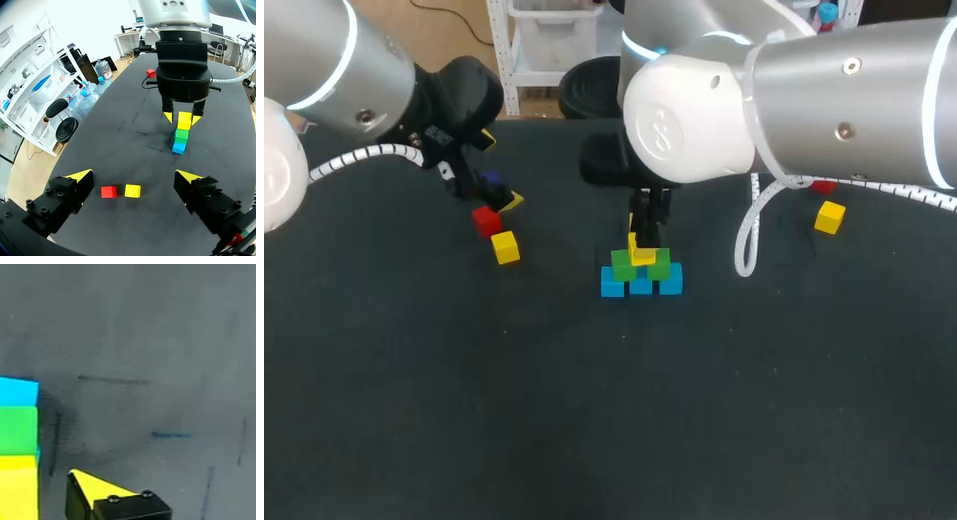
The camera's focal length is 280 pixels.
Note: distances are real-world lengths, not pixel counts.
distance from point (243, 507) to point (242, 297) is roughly 18.7cm
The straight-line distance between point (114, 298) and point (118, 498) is 15.2cm.
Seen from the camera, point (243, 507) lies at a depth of 23.2cm.
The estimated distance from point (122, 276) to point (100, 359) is 6.7cm.
